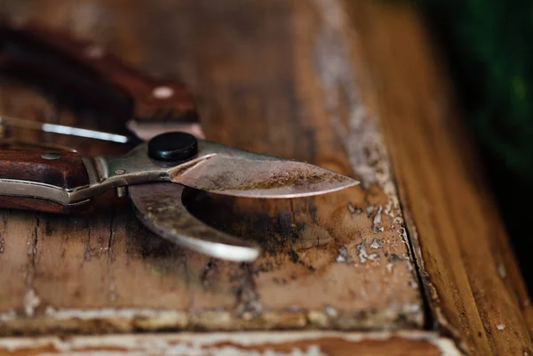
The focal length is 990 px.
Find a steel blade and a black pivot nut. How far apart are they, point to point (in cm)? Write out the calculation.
Steel blade: pixel (258, 175), depth ≈ 29.3 cm
Black pivot nut: pixel (172, 147), depth ≈ 30.0 cm
Offset across the image ≈ 2.7 cm
Depth offset = 30.0 − 29.3 = 0.7 cm
Straight-line distance = √(offset across the image² + depth offset²) = √(2.7² + 0.7²) = 2.8 cm
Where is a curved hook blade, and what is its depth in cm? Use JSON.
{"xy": [183, 223], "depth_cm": 27.3}
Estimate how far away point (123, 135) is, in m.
0.340
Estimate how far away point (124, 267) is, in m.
0.289
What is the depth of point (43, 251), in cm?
29.3
